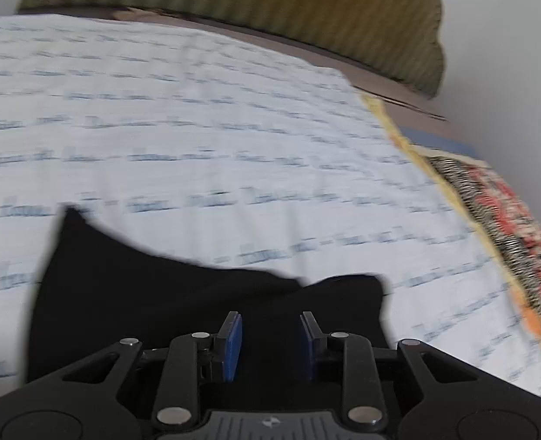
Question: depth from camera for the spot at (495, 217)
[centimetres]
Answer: It's roughly 80.4 centimetres from the lens.

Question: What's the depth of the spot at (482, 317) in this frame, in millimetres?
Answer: Around 397 millimetres.

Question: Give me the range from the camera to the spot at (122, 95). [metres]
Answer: Looks like 0.393 metres.

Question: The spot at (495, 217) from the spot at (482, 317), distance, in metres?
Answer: Around 0.559 metres.

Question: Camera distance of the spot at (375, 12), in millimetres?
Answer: The depth is 1214 millimetres.

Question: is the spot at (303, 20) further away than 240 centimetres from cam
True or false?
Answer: false

